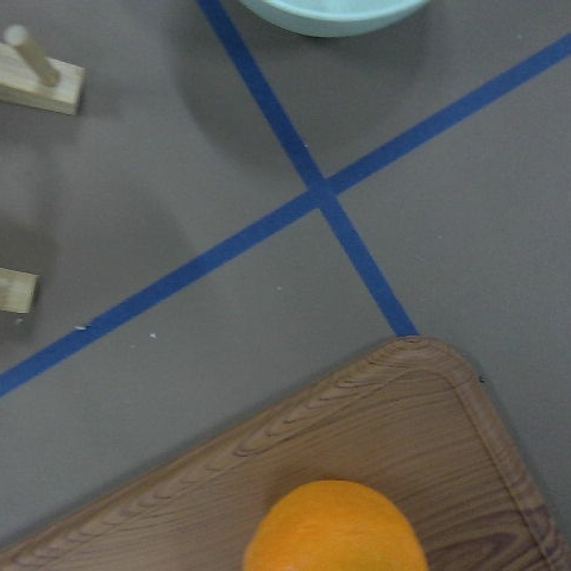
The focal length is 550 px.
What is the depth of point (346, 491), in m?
0.24
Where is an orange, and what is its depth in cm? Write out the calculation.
Location: (334, 528)
Endpoints: (258, 525), (411, 525)
Apparent span = 411 − 258 = 153 px
Real span ≈ 6.5 cm
Distance = focal length × real span ÷ apparent span = 550 × 6.5 ÷ 153 = 23.4 cm
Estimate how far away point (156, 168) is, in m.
0.28
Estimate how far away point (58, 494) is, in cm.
27.3
